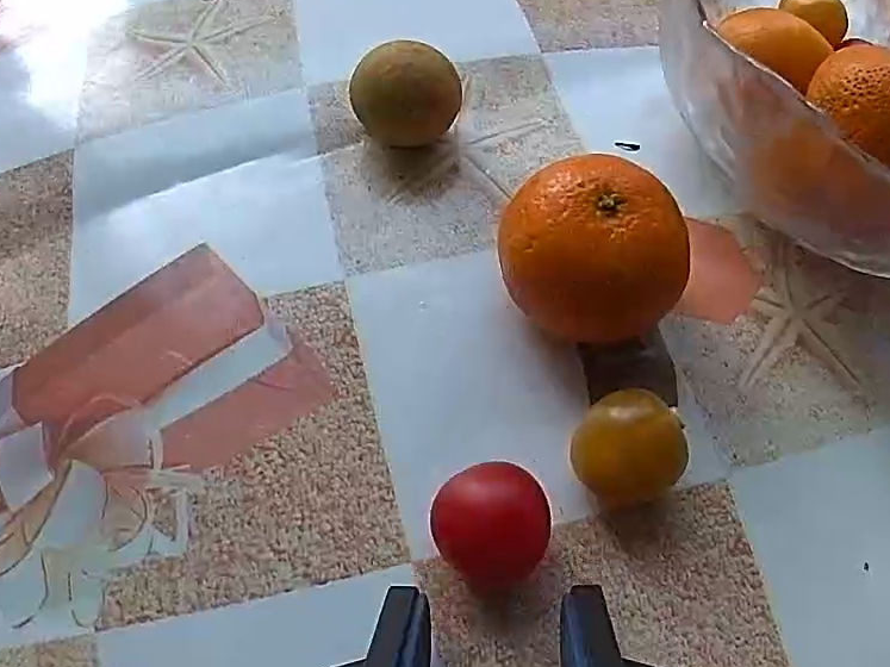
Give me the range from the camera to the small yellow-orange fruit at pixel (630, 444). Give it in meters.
The small yellow-orange fruit at pixel (630, 444) sits about 0.130 m away.
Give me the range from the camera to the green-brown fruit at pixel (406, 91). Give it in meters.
The green-brown fruit at pixel (406, 91) sits about 0.156 m away.
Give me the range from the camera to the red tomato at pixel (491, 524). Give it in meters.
The red tomato at pixel (491, 524) sits about 0.124 m away.
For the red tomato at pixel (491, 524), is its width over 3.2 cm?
No.
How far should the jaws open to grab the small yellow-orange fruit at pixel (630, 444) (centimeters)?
Around 2.2 cm across.
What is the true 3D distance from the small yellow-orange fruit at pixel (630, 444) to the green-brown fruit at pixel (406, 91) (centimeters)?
It comes to 9.4 cm.
